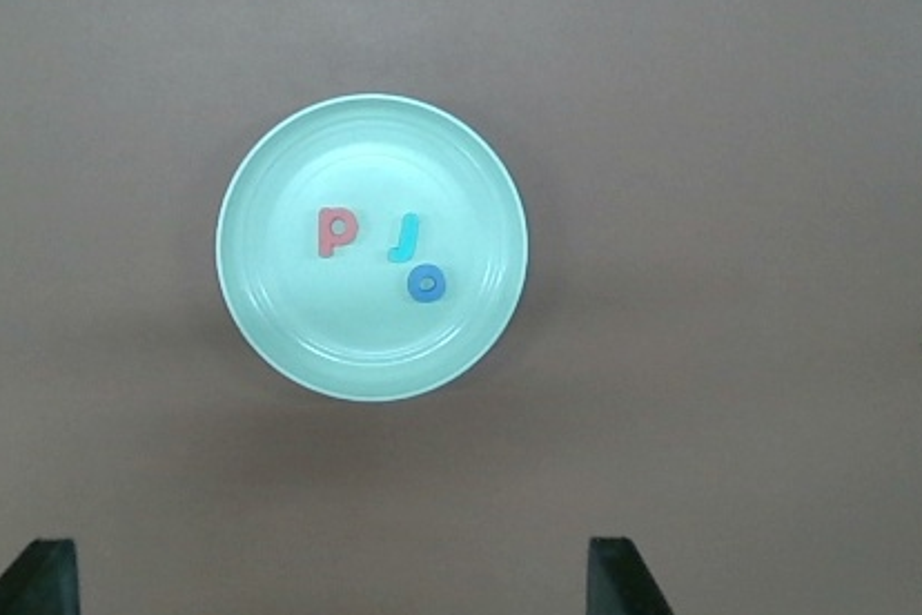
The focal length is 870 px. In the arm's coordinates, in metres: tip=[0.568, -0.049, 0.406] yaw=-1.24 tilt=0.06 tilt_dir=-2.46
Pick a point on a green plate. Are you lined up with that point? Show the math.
Green plate: pixel (370, 237)
Going straight down, the gripper lands at: (361, 235)
Offset right in the picture ≈ 0.006 m
Offset up in the picture ≈ -0.001 m
Picture right, in the arm's axes = (cos(yaw), sin(yaw)) = (cos(-1.24), sin(-1.24)) = (0.325, -0.946)
Picture up, in the arm's axes = (-sin(yaw), cos(yaw)) = (0.946, 0.325)
Move = offset right × picture right + offset up × picture up = 0.006 × (0.325, -0.946) + (-0.001) × (0.946, 0.325) = (0.001, -0.006) m
New position = tip + move = (0.568, -0.049) + (0.001, -0.006) = (0.569, -0.055) m
Length of the move = √(0.001² + (-0.006)²) = 0.006 m
Lined up (within 0.02 m)? 0.006 < 0.02, so yes
